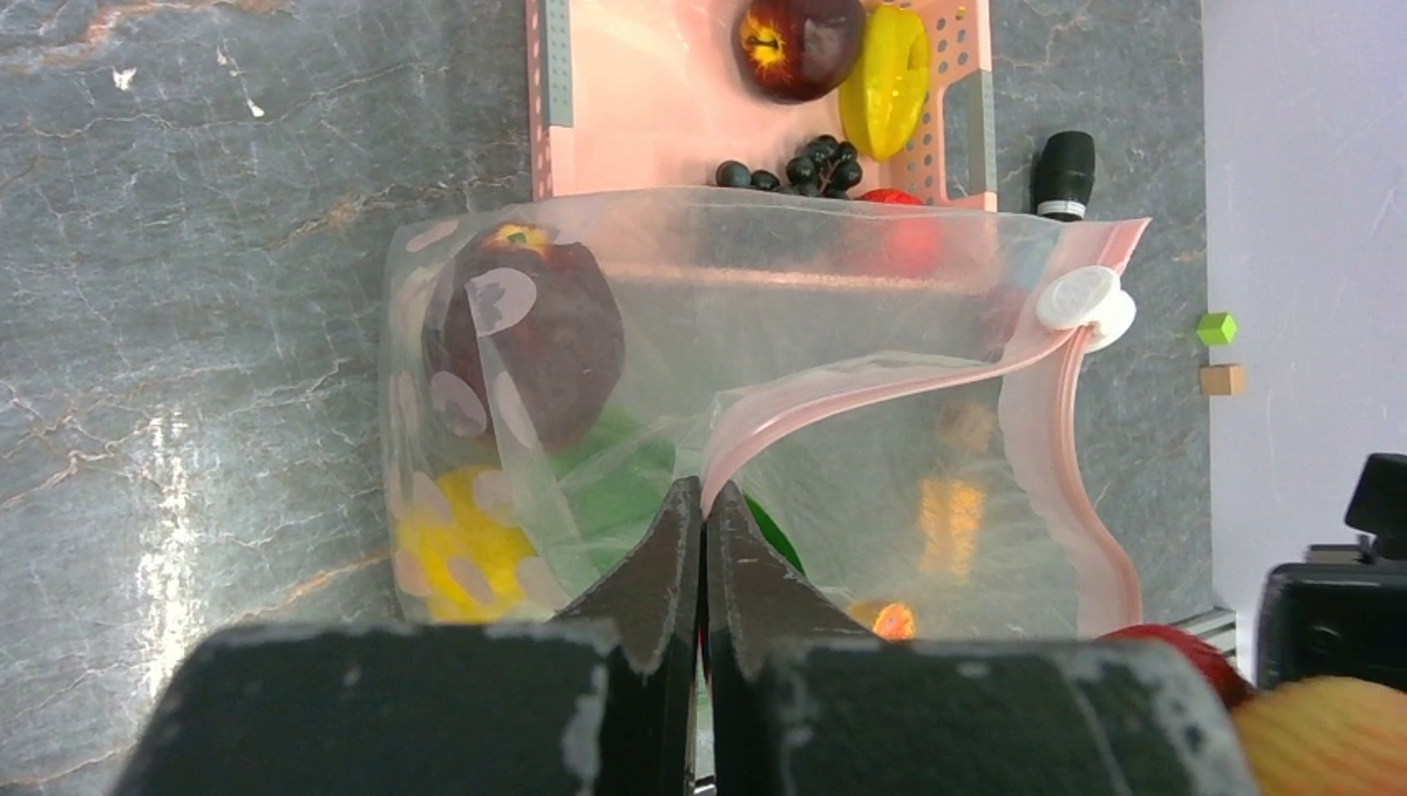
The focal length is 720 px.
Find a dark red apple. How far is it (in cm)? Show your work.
Location: (793, 75)
Endpoints: (739, 51), (860, 51)
Span in pixels = 860 - 739 = 121 px
True span ≈ 7.4 cm
Distance from the camera = focal length * true span / span in pixels = 720 * 7.4 / 121 = 44.0 cm
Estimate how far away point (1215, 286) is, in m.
0.78
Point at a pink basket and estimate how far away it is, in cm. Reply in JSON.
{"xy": [642, 100], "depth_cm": 42.5}
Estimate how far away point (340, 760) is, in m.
0.03
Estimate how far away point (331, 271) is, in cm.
34.4
